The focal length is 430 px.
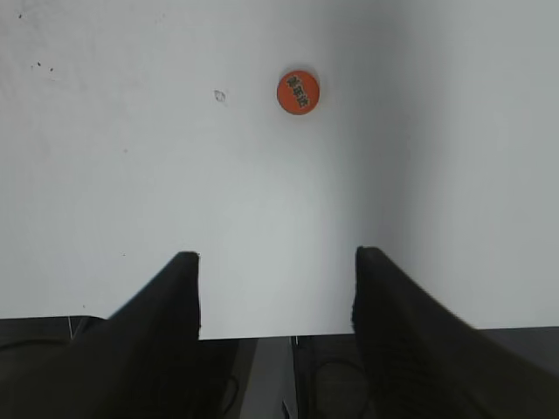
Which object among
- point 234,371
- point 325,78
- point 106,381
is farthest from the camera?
point 234,371

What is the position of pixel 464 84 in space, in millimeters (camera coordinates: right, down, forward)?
(123, -74, 290)

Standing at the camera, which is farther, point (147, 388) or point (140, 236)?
point (140, 236)

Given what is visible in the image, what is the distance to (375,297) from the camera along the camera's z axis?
0.100 metres

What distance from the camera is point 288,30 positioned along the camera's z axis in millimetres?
292

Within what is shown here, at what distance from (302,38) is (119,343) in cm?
25.7

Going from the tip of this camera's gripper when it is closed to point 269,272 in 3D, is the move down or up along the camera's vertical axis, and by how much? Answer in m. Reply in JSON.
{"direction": "down", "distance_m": 0.034}

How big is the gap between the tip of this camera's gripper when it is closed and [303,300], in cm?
21.1

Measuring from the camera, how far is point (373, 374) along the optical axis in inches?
4.11

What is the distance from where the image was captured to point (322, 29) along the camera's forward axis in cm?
29.0

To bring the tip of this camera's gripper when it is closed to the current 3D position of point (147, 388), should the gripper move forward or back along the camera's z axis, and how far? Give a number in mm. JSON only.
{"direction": "back", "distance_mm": 43}

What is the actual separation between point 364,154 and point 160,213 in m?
0.156

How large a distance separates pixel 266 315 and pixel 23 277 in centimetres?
19.1

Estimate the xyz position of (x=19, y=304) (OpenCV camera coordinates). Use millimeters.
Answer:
(-205, 87, 338)

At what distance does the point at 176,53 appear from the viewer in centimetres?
29.9

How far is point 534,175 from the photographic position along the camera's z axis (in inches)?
11.70

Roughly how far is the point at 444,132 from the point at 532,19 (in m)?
0.089

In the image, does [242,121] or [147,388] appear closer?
[147,388]

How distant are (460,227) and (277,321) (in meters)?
0.152

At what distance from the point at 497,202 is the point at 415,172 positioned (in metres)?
0.061

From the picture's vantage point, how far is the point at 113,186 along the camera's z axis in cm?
31.8

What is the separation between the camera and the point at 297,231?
0.315 metres

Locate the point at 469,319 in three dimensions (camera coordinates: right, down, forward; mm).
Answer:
(139, 93, 319)

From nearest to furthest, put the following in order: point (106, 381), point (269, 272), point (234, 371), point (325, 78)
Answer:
point (106, 381) → point (325, 78) → point (269, 272) → point (234, 371)

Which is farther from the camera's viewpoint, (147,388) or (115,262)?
(115,262)

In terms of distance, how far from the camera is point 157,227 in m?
0.321

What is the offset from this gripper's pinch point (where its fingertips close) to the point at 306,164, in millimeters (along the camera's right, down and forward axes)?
(19, -46, 185)
